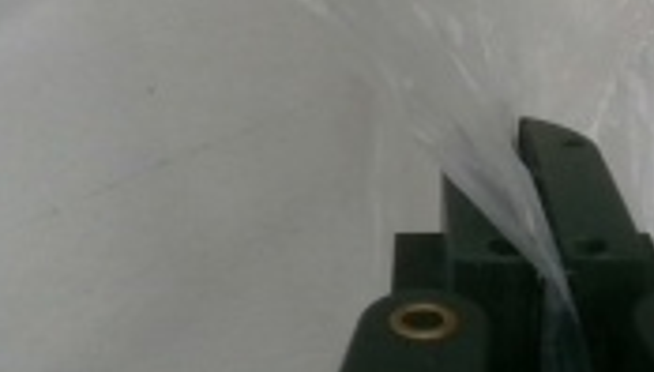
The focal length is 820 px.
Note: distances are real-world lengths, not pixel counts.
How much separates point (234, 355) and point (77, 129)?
5.0 centimetres

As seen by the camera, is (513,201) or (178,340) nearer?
(513,201)

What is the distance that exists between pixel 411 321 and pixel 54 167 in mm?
88

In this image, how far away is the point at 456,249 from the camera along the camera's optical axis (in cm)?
8.6

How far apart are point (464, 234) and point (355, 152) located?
5.4 centimetres

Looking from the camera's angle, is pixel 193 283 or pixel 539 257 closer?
pixel 539 257

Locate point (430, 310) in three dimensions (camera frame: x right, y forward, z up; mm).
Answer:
(10, 76, -12)

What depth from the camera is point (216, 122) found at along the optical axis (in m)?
0.150

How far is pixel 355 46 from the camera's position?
0.154 metres

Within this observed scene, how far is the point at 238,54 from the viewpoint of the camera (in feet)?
0.515

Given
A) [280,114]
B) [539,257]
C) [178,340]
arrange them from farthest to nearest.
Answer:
[280,114] → [178,340] → [539,257]

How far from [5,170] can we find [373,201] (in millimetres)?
62

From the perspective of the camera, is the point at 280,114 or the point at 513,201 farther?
the point at 280,114

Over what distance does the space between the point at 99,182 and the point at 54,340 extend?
0.027 m

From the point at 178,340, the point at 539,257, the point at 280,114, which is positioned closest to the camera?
the point at 539,257

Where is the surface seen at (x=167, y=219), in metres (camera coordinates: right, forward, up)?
(-0.026, 0.140, -0.005)

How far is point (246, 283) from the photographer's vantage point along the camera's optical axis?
0.135 meters

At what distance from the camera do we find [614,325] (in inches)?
3.04

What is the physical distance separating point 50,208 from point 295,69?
4.8 cm

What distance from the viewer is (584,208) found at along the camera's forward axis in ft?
0.288

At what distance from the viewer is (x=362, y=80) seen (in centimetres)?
15.0

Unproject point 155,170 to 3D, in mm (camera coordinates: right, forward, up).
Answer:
(-29, 145, 3)

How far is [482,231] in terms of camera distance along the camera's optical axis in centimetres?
8.9
